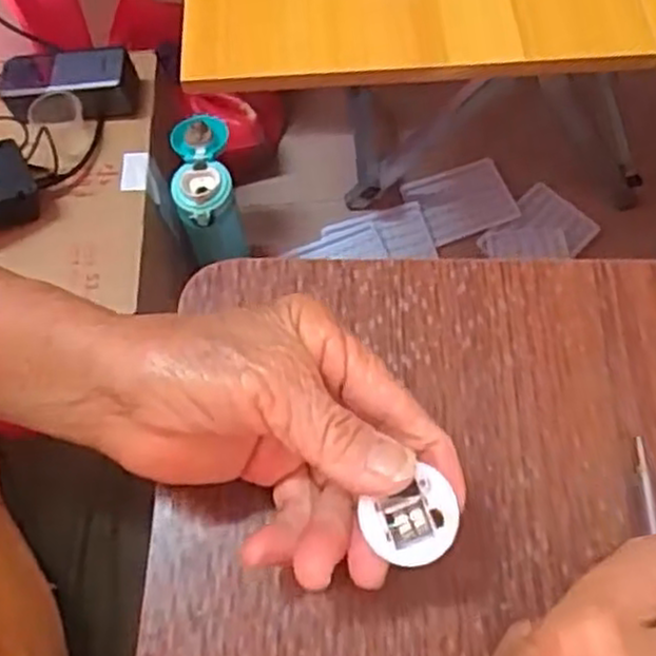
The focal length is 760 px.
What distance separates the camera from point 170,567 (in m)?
0.329

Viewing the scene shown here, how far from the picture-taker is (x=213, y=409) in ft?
0.855

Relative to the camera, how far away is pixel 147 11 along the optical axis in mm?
888

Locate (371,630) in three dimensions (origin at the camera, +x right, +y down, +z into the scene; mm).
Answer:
(16, 112, 320)

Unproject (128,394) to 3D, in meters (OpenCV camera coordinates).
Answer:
(-0.068, 0.021, 0.265)

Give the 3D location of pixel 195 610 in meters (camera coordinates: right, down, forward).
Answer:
(-0.053, 0.108, 0.326)

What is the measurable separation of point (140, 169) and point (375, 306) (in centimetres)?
46.7

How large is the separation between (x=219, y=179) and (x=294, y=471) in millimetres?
522

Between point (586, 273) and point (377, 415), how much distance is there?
0.485 ft

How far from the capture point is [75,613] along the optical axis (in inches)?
17.16

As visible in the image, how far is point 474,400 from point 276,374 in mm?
122

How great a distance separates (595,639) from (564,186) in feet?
2.681

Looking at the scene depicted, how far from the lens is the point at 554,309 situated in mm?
361

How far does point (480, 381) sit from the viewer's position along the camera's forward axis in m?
0.353

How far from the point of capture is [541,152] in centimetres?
95.8

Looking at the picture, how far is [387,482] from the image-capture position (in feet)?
0.864

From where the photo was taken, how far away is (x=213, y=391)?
261 millimetres
